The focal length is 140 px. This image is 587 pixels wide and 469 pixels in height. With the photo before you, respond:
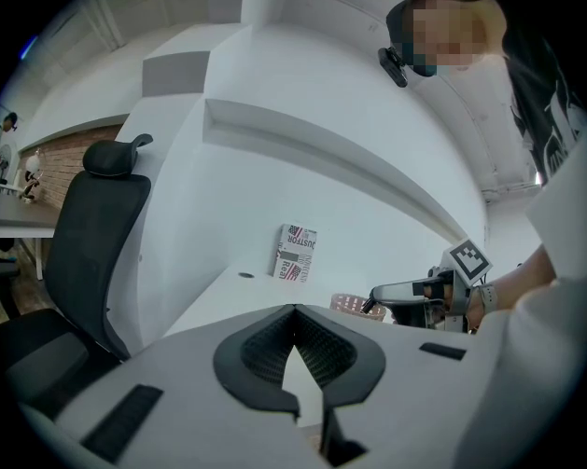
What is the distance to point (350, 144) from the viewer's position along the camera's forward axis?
2.041 feet

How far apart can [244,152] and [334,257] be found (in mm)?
723

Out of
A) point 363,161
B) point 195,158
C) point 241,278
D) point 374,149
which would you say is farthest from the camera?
point 363,161

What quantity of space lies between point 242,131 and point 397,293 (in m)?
0.891

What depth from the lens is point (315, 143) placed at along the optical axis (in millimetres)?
686

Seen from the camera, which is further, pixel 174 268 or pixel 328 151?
pixel 328 151

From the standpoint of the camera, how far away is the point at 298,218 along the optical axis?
691 mm

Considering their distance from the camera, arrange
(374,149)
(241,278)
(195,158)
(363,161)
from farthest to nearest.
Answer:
(363,161) > (374,149) > (195,158) > (241,278)

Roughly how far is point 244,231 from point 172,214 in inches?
13.39

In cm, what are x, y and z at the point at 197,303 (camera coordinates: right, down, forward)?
(-21.2, 15.3, 25.8)

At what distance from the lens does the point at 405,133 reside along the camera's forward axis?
73.6cm

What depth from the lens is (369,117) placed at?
645 mm

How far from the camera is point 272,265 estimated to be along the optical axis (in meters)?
0.653

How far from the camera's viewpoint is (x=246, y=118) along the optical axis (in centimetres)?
57.2

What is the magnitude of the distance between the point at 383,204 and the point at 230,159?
3.131 ft

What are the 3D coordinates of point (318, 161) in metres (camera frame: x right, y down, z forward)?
(0.141, -0.407, 0.727)

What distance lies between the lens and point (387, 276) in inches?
33.39

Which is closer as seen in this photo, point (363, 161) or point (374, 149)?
point (374, 149)

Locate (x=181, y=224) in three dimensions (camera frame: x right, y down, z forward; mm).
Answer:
(-520, -47, 552)

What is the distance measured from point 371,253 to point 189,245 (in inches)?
39.20

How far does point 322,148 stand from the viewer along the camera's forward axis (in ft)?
2.352

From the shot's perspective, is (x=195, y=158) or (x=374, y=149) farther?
(x=374, y=149)

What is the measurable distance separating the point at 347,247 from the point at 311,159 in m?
0.529
